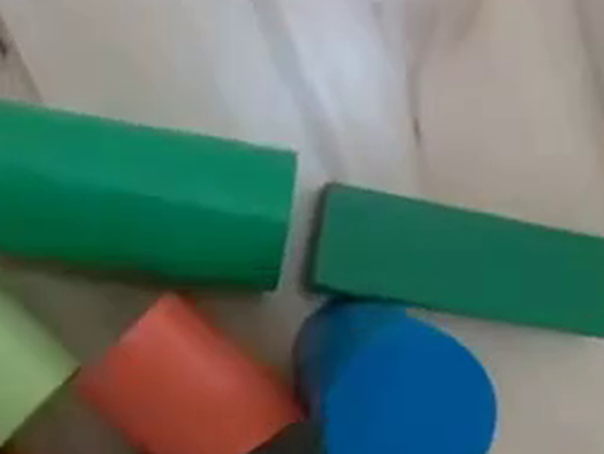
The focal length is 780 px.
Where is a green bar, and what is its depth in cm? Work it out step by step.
Position in the image: (469, 259)
Opposite edges: (459, 313), (477, 214)
Apparent size = sqrt((477 - 459)^2 + (313 - 214)^2) = 101 px
Real size: about 2.3 cm
Depth = focal length * real size / apparent size = 780 * 2.3 / 101 = 17.8 cm
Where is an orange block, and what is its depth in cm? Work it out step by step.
Position in the image: (189, 385)
Opposite edges: (139, 451), (235, 344)
Apparent size = sqrt((235 - 139)^2 + (451 - 344)^2) = 144 px
Real size: about 2.9 cm
Depth = focal length * real size / apparent size = 780 * 2.9 / 144 = 15.7 cm
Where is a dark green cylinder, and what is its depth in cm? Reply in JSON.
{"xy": [122, 192], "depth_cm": 14.4}
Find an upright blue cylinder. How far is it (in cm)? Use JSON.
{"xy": [399, 400], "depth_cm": 12.8}
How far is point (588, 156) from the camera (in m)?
0.20
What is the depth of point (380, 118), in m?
0.18
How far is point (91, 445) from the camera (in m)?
0.18
